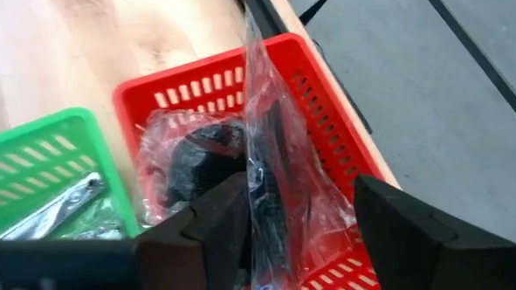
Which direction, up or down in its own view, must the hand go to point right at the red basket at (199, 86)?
Up
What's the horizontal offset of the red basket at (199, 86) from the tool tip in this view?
56 millimeters left
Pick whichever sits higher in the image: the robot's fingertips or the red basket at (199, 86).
The red basket at (199, 86)
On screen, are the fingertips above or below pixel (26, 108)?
Below
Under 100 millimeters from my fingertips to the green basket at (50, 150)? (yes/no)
No
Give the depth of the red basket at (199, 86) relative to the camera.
Approximately 169 millimeters
